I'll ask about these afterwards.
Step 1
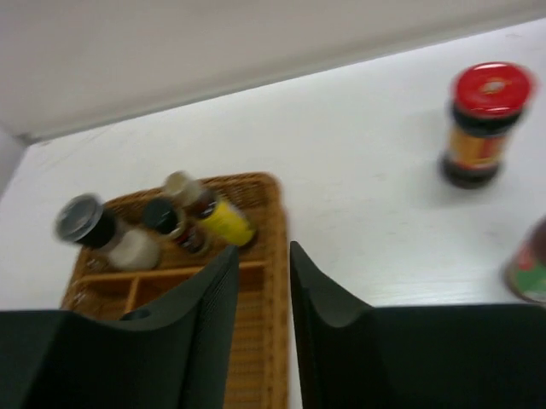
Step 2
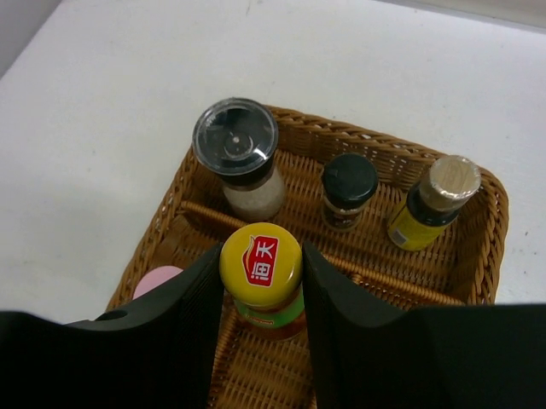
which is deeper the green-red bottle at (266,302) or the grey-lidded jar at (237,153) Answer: grey-lidded jar
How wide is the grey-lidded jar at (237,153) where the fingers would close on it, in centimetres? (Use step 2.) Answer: 5.2
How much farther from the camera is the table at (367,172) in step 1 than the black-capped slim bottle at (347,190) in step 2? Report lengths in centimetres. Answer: 21.2
